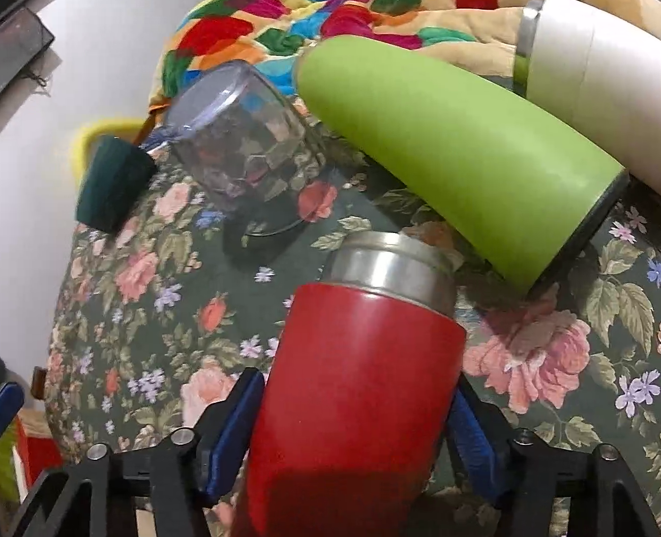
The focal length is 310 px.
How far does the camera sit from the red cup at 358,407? around 7.5 cm
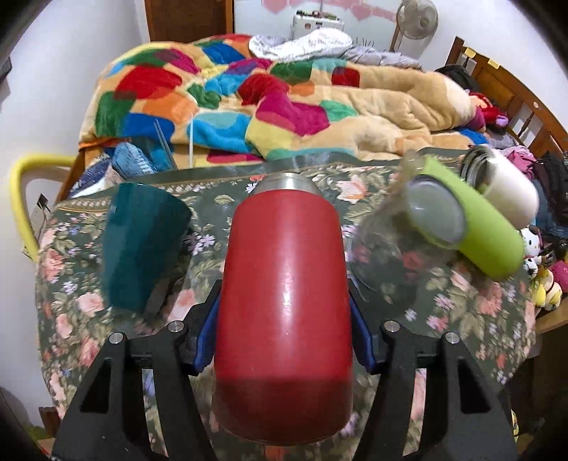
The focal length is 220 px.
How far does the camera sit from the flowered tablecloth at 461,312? around 16.0 cm
